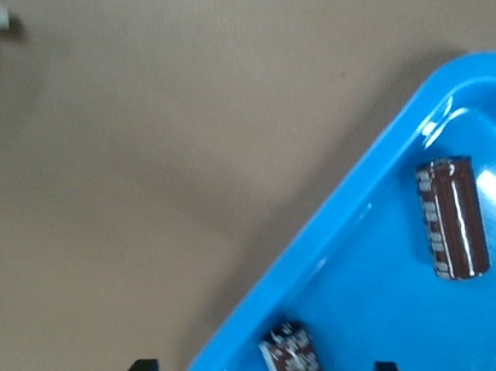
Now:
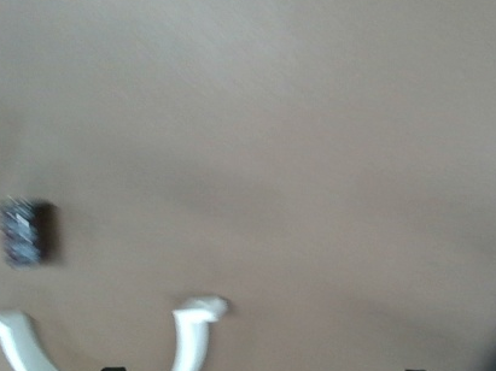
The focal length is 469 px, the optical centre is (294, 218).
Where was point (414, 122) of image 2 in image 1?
out of view
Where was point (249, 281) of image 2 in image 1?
out of view
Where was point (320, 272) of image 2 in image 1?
[138, 0]
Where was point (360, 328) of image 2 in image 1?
[174, 86]
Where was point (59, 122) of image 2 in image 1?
out of view
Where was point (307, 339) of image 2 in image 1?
[106, 89]
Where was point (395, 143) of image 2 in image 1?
out of view
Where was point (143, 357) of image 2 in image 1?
out of view
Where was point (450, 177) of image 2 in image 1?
out of view
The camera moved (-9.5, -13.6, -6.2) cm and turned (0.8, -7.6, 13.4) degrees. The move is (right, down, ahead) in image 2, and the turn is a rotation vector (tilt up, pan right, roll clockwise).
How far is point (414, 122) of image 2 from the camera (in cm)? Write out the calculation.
Match in image 1: out of view, so can't triangulate
Estimated depth ≈ 29.8 cm
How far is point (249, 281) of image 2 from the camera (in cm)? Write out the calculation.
Match in image 1: out of view, so can't triangulate
Estimated depth ≈ 34.1 cm
